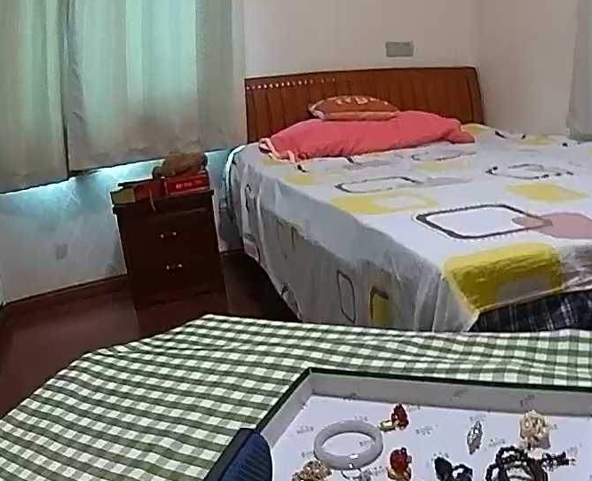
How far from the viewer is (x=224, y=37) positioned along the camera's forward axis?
8.370 feet

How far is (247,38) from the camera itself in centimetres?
271.0

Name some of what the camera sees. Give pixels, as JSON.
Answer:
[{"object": "dark beaded bracelet", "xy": [516, 477]}, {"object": "pale bangle", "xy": [349, 445]}]

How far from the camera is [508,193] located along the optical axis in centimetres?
125.2

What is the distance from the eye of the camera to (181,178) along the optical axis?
246.0cm

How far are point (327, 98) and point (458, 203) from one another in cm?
176.9

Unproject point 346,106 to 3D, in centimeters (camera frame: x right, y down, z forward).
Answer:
(21.7, -62.6, 252.3)

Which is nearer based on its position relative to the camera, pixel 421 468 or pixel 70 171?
pixel 421 468

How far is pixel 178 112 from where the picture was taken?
2.62 meters

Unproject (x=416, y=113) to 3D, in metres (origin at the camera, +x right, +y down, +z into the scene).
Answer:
(0.562, -0.623, 2.569)

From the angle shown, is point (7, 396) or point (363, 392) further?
point (7, 396)

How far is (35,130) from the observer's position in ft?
7.87

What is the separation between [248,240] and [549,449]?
190.2cm

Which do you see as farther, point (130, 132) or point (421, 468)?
point (130, 132)

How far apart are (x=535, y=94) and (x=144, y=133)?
77.44 inches

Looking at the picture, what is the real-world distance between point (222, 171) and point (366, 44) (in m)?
1.05

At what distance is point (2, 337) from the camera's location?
2362 millimetres

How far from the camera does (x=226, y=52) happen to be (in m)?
2.57
